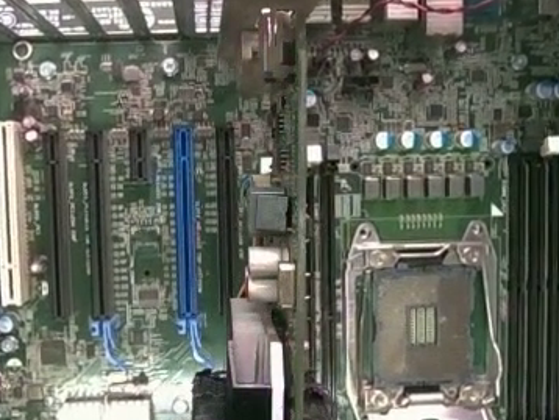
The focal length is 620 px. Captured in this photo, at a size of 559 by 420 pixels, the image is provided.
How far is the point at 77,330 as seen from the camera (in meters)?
0.291

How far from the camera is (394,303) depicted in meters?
0.308

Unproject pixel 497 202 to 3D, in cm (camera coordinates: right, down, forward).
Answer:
(10.7, -0.4, 31.3)

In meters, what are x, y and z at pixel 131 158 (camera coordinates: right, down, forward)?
(-0.069, -0.024, 0.284)

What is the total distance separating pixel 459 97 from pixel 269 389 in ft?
0.741

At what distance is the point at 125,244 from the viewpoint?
0.292 m

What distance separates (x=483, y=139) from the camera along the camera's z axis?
0.310 m

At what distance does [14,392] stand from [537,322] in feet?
0.853

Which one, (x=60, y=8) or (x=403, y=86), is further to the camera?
(x=403, y=86)

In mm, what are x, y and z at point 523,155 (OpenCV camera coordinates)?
(117, -26, 305)

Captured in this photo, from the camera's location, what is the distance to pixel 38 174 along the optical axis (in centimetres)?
28.5

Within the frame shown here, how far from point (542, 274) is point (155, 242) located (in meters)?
0.192

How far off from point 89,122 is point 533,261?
0.743 feet

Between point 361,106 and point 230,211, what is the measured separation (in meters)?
0.081

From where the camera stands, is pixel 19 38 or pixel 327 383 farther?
pixel 327 383

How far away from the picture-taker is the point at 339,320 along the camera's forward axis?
30.7 cm

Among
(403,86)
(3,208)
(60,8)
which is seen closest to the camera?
(60,8)

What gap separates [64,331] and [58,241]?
0.045 metres

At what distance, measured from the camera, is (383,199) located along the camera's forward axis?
0.306 meters

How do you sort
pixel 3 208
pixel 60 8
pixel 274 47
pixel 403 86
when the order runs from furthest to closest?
pixel 403 86 → pixel 3 208 → pixel 60 8 → pixel 274 47

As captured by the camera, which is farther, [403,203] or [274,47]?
[403,203]

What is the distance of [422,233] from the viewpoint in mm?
309

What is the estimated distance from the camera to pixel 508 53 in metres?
0.309
